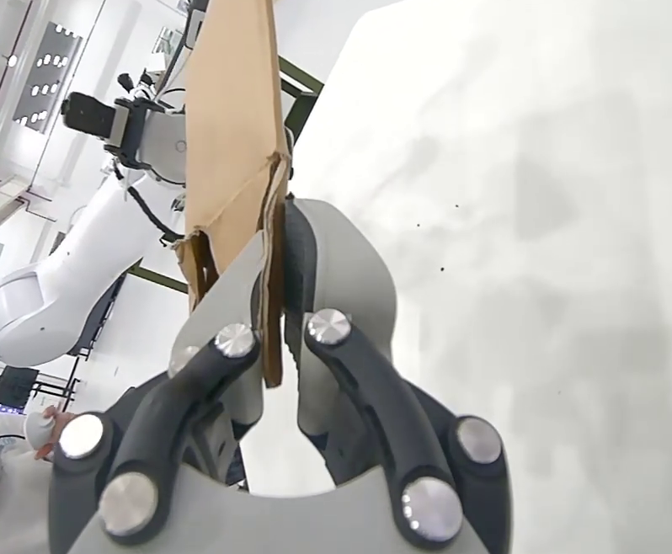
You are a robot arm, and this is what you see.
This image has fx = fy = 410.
The distance between the lens and pixel (542,278) is 9.8 in.
The z-distance from the camera to pixel (347,58) is 23.1 in.
The distance from the camera to pixel (429,99) exceeds that to pixel (540,3) by 3.3 in.
The depth at pixel (158,148) is 10.1 in.
In terms of distance to the camera, between pixel (331,196) and pixel (358,390) the larger belongs to pixel (331,196).
The 3D distance between pixel (542,278) and pixel (358,390) comes to 8.3 in.
As the crow flies, pixel (331,196) to pixel (540,3) is 11.2 in.
